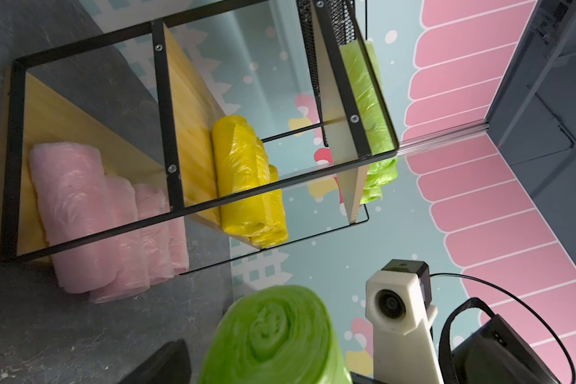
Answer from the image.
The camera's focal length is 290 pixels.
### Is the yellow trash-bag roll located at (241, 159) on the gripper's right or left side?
left

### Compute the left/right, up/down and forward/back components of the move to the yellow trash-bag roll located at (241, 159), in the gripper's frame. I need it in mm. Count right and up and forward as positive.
(-96, -27, 258)

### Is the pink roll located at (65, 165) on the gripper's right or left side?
left

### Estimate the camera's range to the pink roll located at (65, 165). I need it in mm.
291

